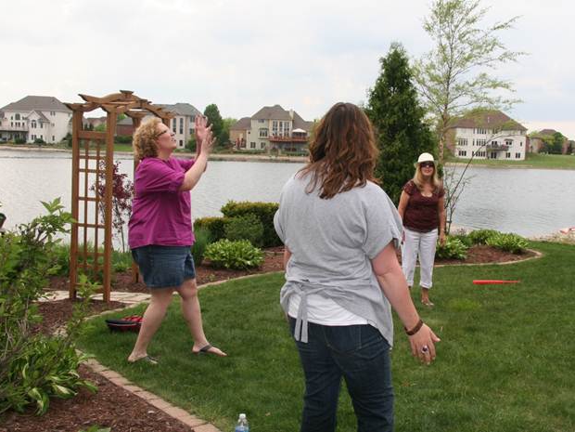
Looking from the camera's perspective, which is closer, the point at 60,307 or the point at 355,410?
the point at 355,410

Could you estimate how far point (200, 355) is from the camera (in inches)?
209

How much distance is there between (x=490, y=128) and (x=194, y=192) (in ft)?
47.5

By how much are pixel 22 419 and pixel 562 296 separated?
6.46 meters

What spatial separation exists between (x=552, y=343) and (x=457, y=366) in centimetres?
129

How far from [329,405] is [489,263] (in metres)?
8.68

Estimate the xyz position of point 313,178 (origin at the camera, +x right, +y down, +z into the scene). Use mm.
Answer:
(108, -157, 2687)

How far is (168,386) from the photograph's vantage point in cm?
458

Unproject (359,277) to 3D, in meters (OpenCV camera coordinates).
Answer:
(0.30, 0.26, 2.64)

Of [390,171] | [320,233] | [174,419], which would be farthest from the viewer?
[390,171]

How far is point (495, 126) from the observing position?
17000mm

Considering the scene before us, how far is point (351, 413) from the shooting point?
4168 mm

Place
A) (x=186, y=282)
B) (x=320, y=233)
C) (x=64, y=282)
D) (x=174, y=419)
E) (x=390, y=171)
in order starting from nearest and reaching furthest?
(x=320, y=233)
(x=174, y=419)
(x=186, y=282)
(x=64, y=282)
(x=390, y=171)

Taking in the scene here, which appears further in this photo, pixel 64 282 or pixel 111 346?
pixel 64 282

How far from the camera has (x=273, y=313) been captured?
678 cm

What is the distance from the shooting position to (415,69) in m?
15.9

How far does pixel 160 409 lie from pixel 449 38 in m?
13.9

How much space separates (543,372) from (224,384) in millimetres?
2530

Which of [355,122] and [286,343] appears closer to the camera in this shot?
[355,122]

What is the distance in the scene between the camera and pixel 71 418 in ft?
12.6

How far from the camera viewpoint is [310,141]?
2842 millimetres

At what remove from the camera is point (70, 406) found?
405 centimetres

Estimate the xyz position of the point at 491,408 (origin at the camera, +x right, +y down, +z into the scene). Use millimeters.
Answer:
(1369, 1291, 4266)
